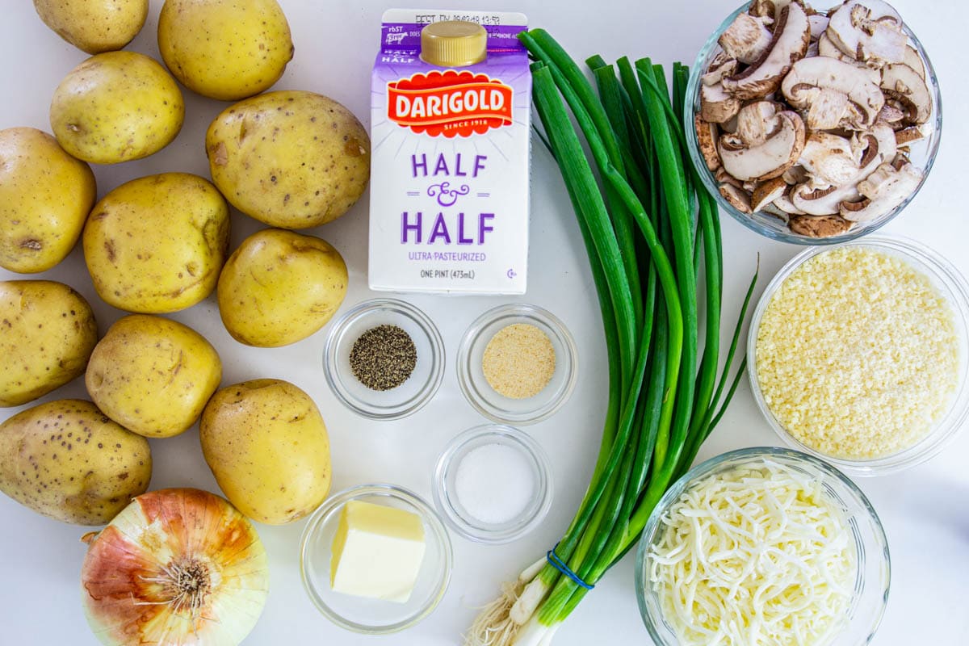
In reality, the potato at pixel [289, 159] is 0.061 m wide.
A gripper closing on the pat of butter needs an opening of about 0.042 m.
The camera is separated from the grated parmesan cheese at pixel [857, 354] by 0.451 m.
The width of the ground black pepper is 0.034 m.
